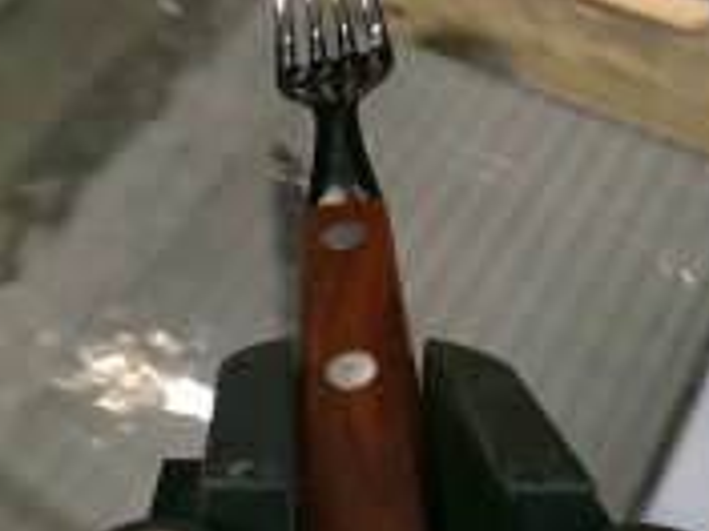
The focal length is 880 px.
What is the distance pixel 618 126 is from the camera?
296mm

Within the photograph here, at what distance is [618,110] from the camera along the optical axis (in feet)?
0.98

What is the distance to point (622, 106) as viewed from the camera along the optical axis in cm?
29.9

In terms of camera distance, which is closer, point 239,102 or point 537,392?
point 537,392

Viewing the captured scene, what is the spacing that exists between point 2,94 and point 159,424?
0.14 m

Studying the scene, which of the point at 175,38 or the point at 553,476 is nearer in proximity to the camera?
the point at 553,476

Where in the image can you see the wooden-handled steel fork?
(344, 303)

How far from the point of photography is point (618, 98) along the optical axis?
0.30m

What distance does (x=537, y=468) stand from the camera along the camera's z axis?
7.5 centimetres

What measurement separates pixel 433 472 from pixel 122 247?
0.667ft

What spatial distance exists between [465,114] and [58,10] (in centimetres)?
15.5

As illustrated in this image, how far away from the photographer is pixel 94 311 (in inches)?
10.34

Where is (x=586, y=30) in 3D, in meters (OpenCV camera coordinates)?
(0.075, -0.077, 0.307)

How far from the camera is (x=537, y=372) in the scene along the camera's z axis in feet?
0.82

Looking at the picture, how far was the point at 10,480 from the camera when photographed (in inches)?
9.18

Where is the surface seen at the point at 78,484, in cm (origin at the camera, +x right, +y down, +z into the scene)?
(-7.7, 6.1, 23.3)

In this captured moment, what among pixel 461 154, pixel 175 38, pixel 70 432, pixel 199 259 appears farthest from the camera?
pixel 175 38

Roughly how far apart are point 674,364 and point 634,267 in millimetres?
33
